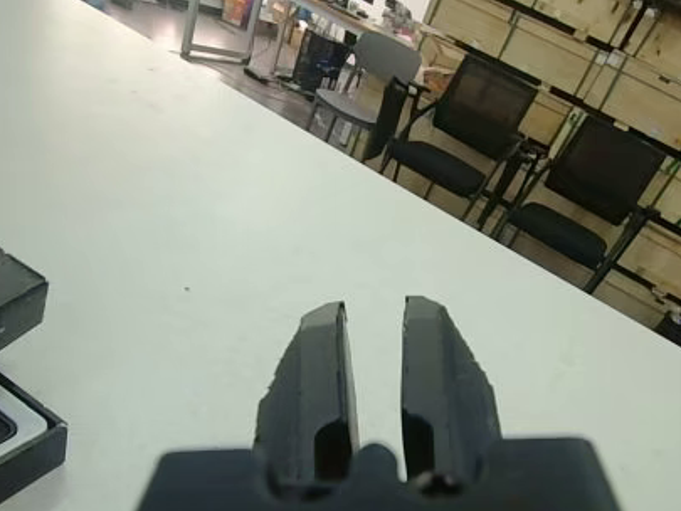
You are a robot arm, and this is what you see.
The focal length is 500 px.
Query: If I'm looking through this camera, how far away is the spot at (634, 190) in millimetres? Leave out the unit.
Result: 2447
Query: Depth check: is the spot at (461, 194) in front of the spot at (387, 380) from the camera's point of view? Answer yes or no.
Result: no
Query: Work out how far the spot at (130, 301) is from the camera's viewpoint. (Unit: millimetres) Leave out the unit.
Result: 285
